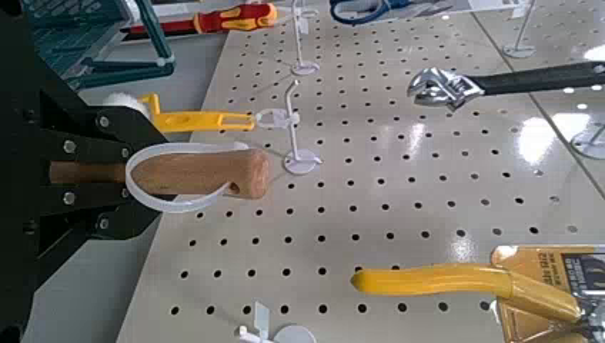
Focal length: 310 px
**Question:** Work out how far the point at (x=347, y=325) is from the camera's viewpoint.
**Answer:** 221 mm

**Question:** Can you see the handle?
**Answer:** yes

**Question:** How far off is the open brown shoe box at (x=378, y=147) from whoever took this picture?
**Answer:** I don't see the open brown shoe box anywhere in the frame.

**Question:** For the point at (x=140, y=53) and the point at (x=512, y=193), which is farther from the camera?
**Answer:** the point at (x=140, y=53)

